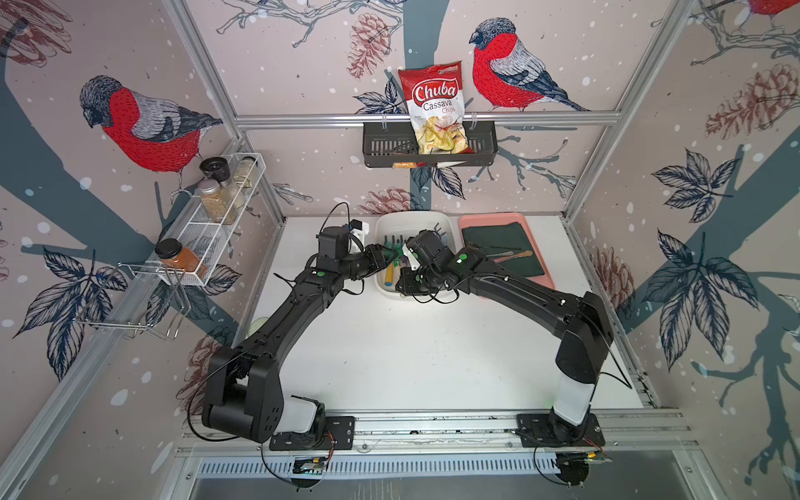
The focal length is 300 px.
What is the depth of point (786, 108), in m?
0.55
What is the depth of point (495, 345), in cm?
88.6
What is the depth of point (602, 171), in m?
1.07
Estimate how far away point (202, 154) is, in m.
0.85
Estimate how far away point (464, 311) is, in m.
0.95
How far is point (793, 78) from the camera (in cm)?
53.3
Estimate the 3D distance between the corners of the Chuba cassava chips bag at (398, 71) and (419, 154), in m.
0.22
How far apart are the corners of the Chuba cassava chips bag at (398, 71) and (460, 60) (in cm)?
17.8
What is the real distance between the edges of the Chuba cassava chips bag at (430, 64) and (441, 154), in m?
0.24
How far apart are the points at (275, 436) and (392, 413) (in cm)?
29.0
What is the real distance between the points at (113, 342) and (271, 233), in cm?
73.8
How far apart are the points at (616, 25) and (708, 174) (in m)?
0.44
